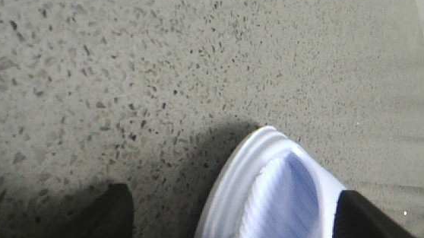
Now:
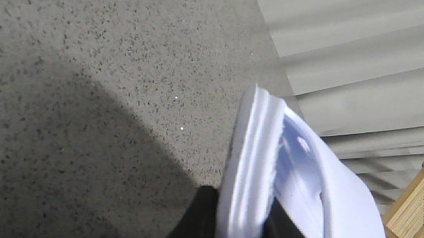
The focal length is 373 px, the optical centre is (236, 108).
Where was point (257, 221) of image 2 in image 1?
moved
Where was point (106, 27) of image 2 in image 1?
[317, 49]
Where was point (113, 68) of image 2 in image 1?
[317, 87]
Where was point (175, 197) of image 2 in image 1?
hidden
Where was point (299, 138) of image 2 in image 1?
moved
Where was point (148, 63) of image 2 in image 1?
[340, 86]
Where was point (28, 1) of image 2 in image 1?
[275, 21]
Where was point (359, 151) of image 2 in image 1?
out of view
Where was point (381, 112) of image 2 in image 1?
out of view
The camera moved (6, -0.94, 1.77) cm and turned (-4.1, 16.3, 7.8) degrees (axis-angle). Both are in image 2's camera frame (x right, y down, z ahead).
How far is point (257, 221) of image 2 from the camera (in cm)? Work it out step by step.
In image 1: it moved, so can't triangulate
Estimated depth ≈ 8.9 cm
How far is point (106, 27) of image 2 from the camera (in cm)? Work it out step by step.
In image 1: (317, 49)
Lens distortion: small
Without the rotation = (317, 49) rotated by (4.1, -16.3, -7.8) degrees = (200, 19)
Shift in x = 200 − 106 = 94 px
Pixels from centre = 200 − 236 = -36 px
Depth = (focal length × move right − pixels from centre × move ahead) ÷ shift = (373 × 6 − (-36) × 1.77) ÷ 94 = (2238 − (-63.72)) ÷ 94 = 2301.72 ÷ 94 = 24.5 cm
